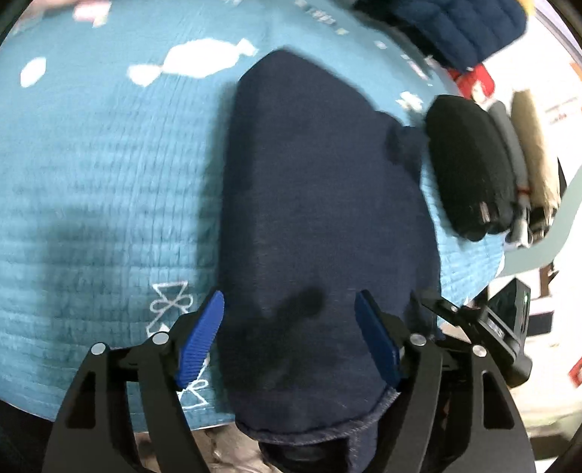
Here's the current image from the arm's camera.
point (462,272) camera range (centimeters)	36
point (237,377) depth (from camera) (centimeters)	12
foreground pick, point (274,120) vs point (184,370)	point (184,370)
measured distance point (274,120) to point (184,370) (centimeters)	15
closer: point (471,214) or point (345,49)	point (471,214)
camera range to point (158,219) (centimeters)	14
